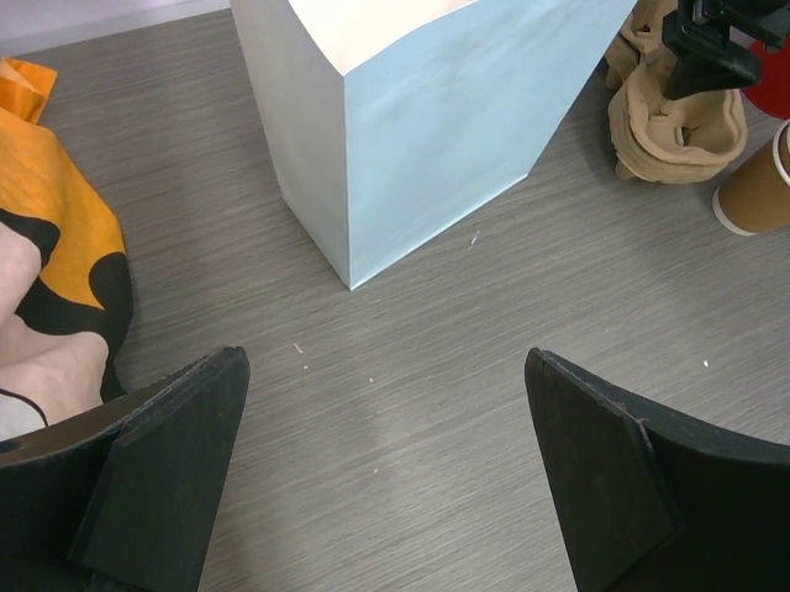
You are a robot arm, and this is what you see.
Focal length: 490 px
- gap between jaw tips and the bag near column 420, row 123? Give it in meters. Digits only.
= 0.144
